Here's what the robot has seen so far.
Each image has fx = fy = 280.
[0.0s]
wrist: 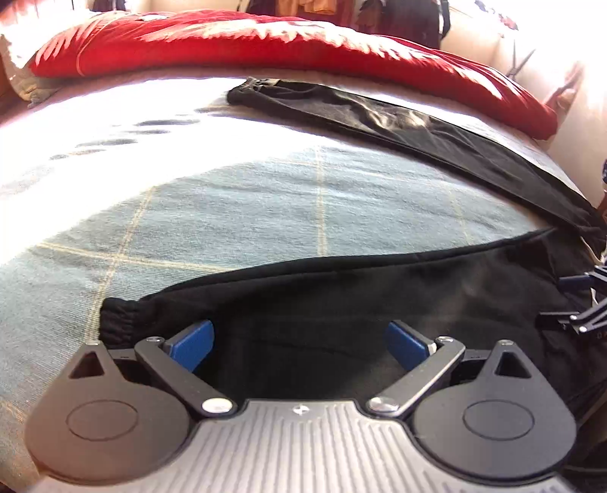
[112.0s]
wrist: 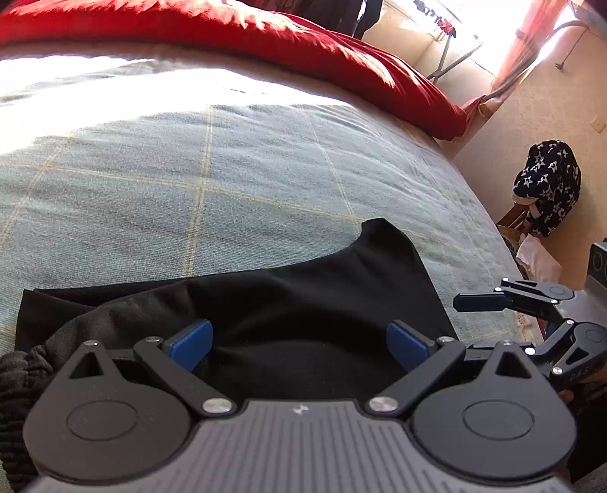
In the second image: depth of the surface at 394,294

241 millimetres

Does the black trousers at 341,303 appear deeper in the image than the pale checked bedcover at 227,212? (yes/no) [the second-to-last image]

No

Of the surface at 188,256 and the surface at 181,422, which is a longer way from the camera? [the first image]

The surface at 188,256

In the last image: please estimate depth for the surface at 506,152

1328 millimetres

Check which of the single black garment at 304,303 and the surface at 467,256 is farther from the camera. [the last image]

The surface at 467,256

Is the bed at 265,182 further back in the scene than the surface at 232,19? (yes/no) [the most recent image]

No

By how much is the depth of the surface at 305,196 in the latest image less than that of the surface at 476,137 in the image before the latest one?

180 millimetres

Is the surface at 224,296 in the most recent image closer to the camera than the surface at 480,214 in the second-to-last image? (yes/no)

Yes

